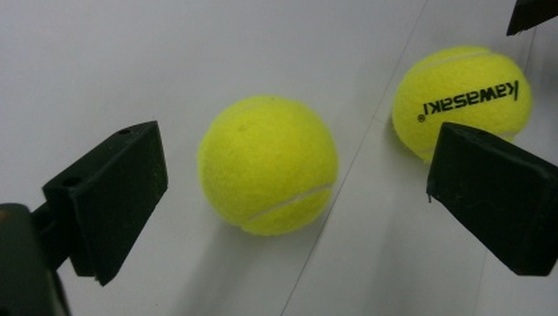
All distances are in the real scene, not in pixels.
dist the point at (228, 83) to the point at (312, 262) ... 12.8 cm
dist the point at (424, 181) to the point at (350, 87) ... 8.1 cm
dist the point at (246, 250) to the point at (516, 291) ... 15.3 cm
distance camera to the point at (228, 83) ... 19.7 cm
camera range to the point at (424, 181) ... 18.2 cm
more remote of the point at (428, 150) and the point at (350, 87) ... the point at (350, 87)
